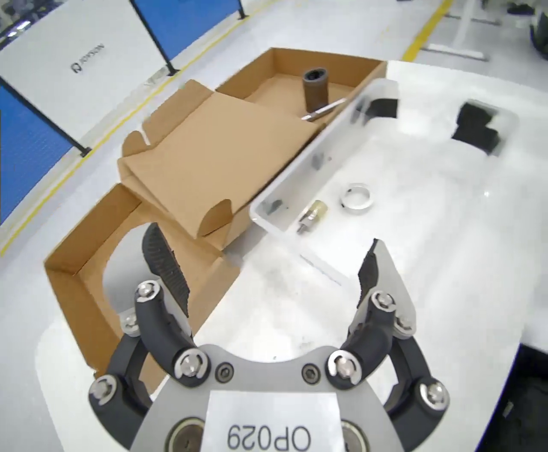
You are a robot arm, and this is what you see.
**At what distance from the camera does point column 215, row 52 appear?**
About 2.46 m

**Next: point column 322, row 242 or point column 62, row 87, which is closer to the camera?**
Point column 322, row 242

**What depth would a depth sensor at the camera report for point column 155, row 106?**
About 2.23 m

